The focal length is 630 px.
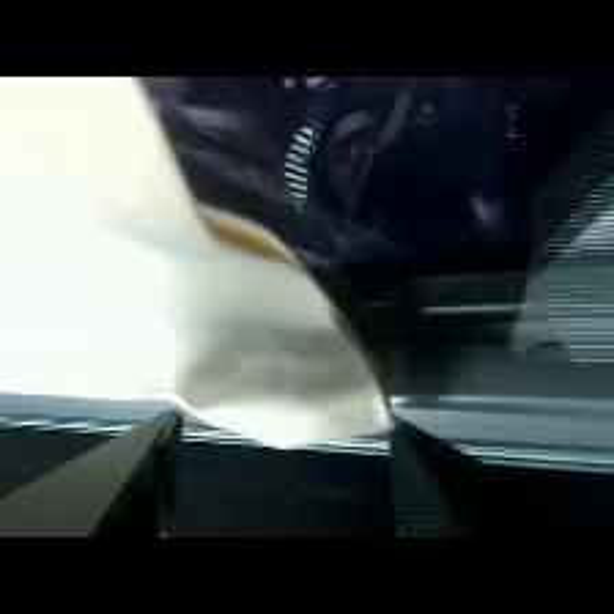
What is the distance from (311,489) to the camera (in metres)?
0.230

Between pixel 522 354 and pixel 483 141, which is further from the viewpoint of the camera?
pixel 522 354

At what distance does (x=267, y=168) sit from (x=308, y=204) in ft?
0.035

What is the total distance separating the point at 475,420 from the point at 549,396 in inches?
0.94

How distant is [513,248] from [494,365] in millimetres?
43

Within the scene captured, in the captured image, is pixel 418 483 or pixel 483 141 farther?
pixel 418 483

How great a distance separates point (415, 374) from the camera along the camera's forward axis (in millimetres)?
162

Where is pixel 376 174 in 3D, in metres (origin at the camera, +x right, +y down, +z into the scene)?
(0.019, -0.028, 0.107)

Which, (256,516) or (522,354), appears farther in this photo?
(256,516)

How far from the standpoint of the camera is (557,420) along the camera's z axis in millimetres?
166

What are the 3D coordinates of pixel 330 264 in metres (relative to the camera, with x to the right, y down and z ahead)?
(0.013, -0.016, 0.131)

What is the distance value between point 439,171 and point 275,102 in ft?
0.096

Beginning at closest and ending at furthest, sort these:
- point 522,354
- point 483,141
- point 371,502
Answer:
1. point 483,141
2. point 522,354
3. point 371,502

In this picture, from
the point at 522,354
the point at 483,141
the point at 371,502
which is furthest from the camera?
the point at 371,502

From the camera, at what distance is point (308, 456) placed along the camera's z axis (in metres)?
0.230

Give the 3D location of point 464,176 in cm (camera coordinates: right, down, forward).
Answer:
(3.2, -2.7, 10.4)

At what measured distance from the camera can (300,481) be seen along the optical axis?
232 mm

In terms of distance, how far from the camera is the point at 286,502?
0.235m

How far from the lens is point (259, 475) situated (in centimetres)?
24.0

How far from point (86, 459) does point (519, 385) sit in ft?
0.342

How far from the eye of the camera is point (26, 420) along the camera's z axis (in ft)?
0.903

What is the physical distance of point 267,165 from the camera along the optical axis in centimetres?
11.1
